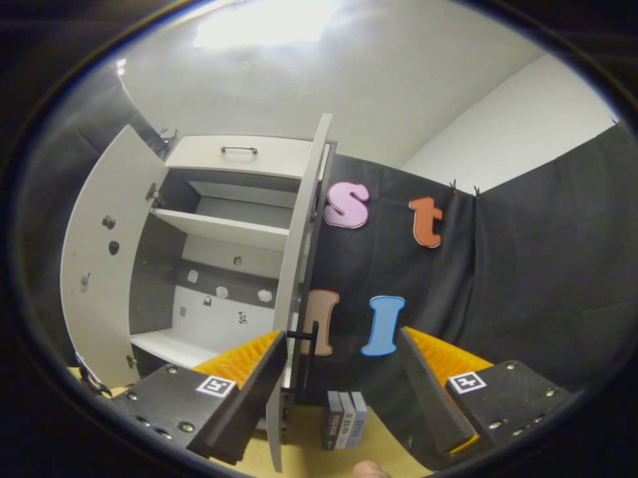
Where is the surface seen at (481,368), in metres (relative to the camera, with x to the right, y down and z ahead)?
(0.083, 0.078, 0.068)

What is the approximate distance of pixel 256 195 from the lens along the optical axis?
2.311 feet

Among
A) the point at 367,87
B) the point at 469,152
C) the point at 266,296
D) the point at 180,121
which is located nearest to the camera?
the point at 266,296

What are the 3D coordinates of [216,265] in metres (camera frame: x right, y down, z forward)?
(-0.399, 0.115, 0.760)

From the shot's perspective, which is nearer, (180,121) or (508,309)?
(508,309)

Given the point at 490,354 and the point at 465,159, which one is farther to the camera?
the point at 465,159

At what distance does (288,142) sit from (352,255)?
52.2 centimetres

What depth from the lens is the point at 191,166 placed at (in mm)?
532

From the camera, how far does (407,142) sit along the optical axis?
1.984 meters

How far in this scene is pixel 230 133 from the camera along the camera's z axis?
575 millimetres

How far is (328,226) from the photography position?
0.858 metres

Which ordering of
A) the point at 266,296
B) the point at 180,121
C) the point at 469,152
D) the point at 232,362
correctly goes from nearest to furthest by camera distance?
the point at 232,362, the point at 266,296, the point at 469,152, the point at 180,121

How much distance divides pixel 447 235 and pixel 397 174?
41.7 centimetres

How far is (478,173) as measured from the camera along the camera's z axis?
1.057m

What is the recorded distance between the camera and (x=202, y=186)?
0.688m

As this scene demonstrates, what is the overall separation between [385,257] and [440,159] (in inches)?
55.79

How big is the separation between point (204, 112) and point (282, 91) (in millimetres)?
963

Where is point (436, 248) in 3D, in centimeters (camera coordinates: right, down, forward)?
(52.7, 4.9, 86.5)

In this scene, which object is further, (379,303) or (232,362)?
(379,303)

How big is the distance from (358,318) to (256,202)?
24.91 inches

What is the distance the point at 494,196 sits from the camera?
2.662 ft

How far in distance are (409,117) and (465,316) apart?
1.947 m

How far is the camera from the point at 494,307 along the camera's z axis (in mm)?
625
